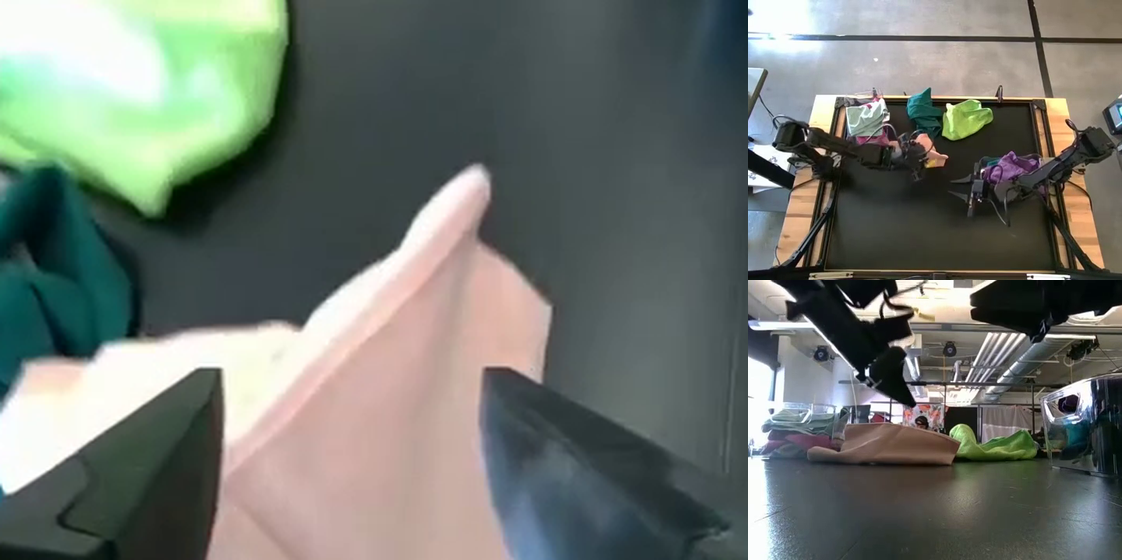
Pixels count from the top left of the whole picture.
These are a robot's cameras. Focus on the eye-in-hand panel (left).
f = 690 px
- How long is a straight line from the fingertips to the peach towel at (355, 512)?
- It's 52 mm.
